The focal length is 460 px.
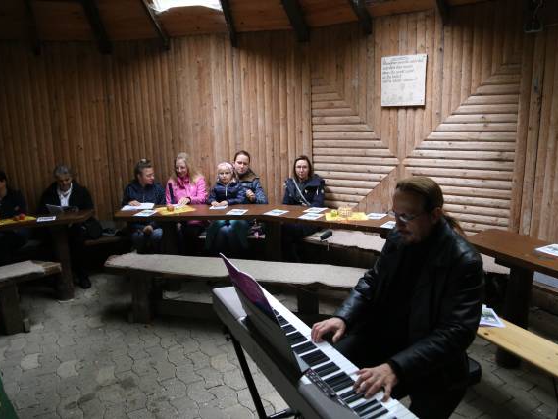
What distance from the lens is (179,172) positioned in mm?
6665

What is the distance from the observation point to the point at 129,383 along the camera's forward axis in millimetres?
3818

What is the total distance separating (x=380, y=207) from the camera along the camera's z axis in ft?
21.0

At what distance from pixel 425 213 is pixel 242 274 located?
38.7 inches

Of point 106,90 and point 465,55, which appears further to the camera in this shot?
point 106,90

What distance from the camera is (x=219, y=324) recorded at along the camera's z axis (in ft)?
15.8

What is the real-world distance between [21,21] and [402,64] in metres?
5.31

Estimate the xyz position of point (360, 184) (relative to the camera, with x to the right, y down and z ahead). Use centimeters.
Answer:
(114, -34, 649)

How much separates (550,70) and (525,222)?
1634 mm

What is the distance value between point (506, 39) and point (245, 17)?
3.38m

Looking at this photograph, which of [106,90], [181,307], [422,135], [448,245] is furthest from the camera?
[106,90]

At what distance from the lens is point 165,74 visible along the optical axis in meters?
7.08

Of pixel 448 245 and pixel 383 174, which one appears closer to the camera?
pixel 448 245

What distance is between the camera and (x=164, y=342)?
4.49 meters

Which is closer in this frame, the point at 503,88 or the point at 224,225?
the point at 503,88

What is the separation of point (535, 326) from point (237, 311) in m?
3.71

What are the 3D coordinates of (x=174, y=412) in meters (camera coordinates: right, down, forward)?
(-0.78, 1.51, 3.41)

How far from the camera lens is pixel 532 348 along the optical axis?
9.85 feet

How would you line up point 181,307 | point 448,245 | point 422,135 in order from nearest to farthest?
point 448,245
point 181,307
point 422,135

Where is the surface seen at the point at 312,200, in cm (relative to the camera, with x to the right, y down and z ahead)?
(47, -12, 647)

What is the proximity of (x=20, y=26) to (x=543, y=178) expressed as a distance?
7.10 m

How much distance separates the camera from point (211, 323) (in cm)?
488

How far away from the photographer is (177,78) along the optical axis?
7062 mm
